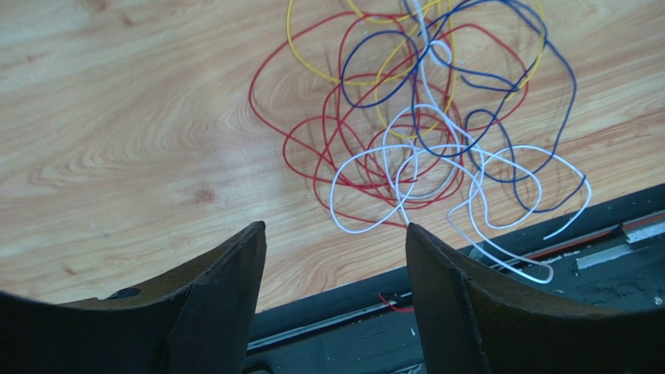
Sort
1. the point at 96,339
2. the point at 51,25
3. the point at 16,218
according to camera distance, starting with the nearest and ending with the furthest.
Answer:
the point at 96,339, the point at 51,25, the point at 16,218

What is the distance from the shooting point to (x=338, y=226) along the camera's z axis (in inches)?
11.61

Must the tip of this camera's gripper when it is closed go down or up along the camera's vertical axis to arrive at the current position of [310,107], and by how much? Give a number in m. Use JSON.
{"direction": "up", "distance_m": 0.086}

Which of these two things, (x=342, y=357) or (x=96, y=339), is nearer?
(x=96, y=339)

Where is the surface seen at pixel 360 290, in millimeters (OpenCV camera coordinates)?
(22, 95, 320)

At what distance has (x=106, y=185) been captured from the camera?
27.0cm

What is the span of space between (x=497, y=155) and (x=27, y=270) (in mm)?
411

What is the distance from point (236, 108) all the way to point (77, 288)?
0.672 ft

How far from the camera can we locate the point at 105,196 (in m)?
0.271

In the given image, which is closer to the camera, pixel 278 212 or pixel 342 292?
pixel 278 212

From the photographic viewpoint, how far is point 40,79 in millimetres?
250

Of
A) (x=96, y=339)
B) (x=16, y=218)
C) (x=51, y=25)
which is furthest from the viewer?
(x=16, y=218)

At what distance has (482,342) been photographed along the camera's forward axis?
0.233 ft

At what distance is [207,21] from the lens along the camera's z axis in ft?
0.831

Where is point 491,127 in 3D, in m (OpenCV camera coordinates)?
(0.134, -0.054, 0.290)

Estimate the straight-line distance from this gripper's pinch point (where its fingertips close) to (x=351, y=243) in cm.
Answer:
15.3

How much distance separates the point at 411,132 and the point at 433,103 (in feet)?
0.099

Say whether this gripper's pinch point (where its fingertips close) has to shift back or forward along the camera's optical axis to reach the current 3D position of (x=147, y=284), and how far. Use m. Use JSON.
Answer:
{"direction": "back", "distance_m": 0.067}

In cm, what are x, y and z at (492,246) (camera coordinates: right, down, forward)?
(15.2, 5.5, 32.7)

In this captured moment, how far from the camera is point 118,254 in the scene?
28.1 cm

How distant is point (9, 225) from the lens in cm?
26.8

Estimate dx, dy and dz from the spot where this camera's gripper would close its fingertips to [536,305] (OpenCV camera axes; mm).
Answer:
(40, 4, -83)

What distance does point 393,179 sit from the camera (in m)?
0.291

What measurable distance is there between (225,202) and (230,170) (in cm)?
2.8

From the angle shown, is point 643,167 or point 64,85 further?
point 643,167

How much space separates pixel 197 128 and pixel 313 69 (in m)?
0.103

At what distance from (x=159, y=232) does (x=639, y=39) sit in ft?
1.448
